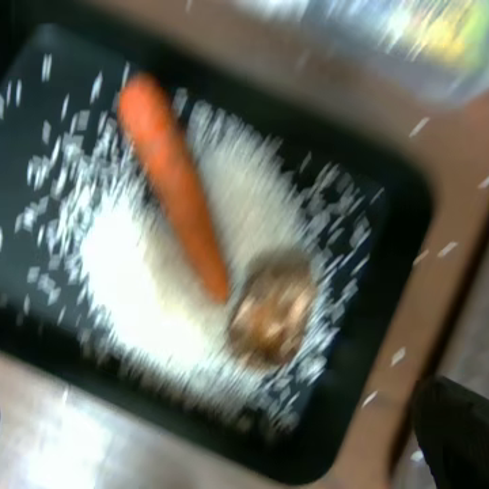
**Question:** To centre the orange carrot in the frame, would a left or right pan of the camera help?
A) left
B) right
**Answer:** A

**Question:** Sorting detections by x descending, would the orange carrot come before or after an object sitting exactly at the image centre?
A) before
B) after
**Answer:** B

